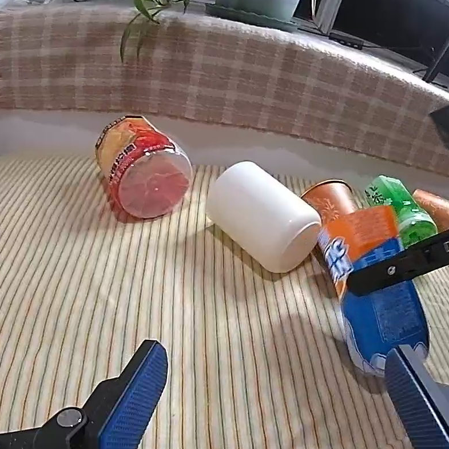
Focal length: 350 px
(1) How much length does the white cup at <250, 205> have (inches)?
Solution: Around 4.4 inches, longest side.
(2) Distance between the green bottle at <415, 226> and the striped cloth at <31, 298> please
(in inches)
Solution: I get 15.7 inches.
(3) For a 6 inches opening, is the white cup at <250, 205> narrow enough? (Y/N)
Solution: Y
